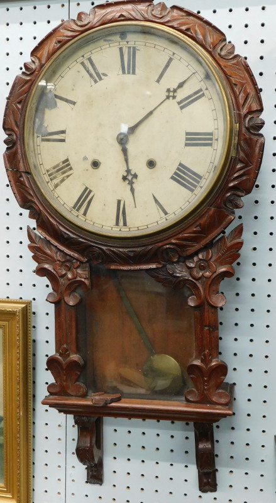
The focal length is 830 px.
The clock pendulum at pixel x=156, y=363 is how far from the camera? 1.24 m
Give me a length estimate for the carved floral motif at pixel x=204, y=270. 0.13 m
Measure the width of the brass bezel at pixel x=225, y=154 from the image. 0.31 m
